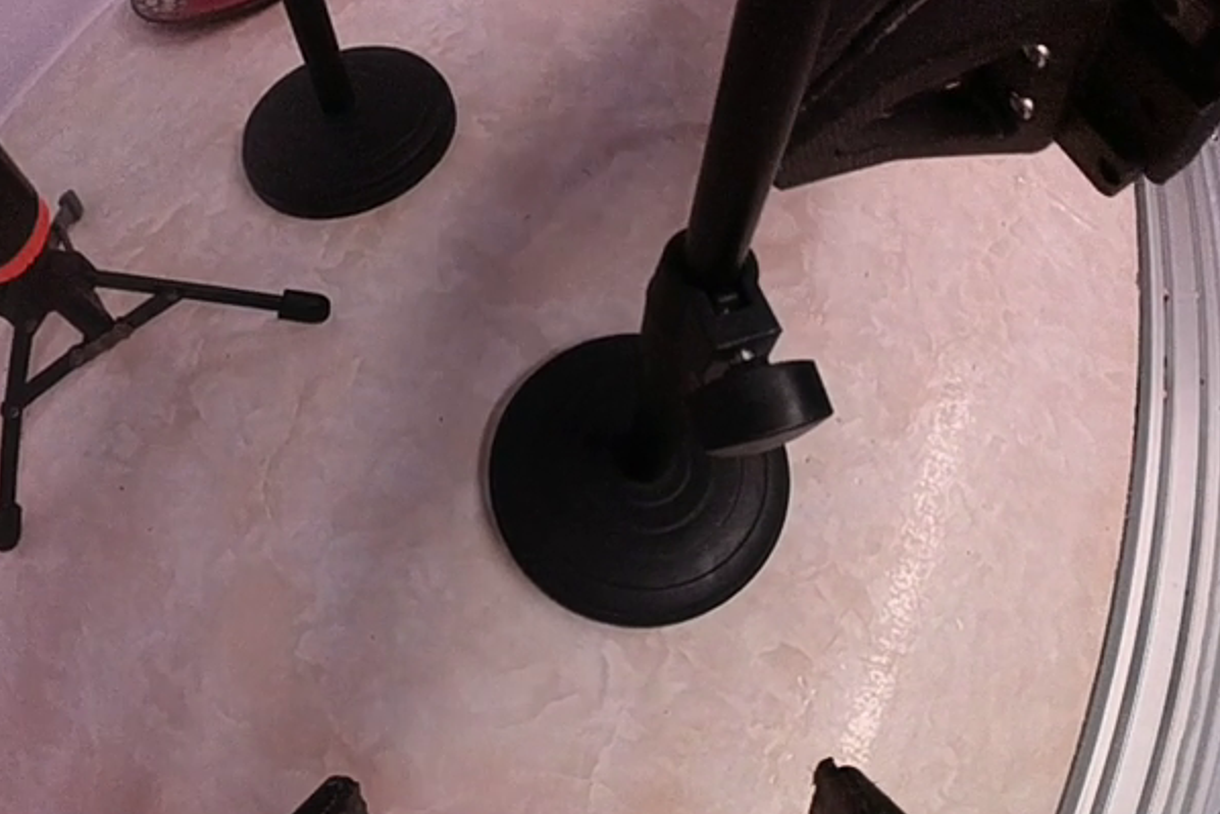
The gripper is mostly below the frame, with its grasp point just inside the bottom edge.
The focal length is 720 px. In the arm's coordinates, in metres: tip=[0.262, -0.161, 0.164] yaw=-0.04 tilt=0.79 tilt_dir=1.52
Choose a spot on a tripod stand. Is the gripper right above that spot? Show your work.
Tripod stand: pixel (62, 284)
Going straight down, the gripper lands at: (587, 741)
Offset right in the image: about -0.202 m
Offset up in the image: about 0.157 m
Image right, in the arm's axes = (cos(yaw), sin(yaw)) = (cos(-0.04), sin(-0.04)) = (0.999, -0.040)
Image up, in the arm's axes = (-sin(yaw), cos(yaw)) = (0.040, 0.999)
Move = offset right * image right + offset up * image up = -0.202 * (0.999, -0.040) + 0.157 * (0.040, 0.999) = (-0.196, 0.165) m
Target = tip + move = (0.262, -0.161) + (-0.196, 0.165) = (0.066, 0.004) m
Length of the move = sqrt((-0.196)^2 + 0.165^2) = 0.256 m
Lined up (within 0.02 m)? 0.256 >= 0.02, so no
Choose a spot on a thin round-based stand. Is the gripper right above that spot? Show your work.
Thin round-based stand: pixel (351, 127)
Going straight down, the gripper lands at: (587, 741)
Offset right in the image: about -0.107 m
Offset up in the image: about 0.265 m
Image right, in the arm's axes = (cos(yaw), sin(yaw)) = (cos(-0.04), sin(-0.04)) = (0.999, -0.040)
Image up, in the arm's axes = (-sin(yaw), cos(yaw)) = (0.040, 0.999)
Move = offset right * image right + offset up * image up = -0.107 * (0.999, -0.040) + 0.265 * (0.040, 0.999) = (-0.096, 0.269) m
Target = tip + move = (0.262, -0.161) + (-0.096, 0.269) = (0.166, 0.108) m
Length of the move = sqrt((-0.096)^2 + 0.269^2) = 0.286 m
Lined up (within 0.02 m)? 0.286 >= 0.02, so no
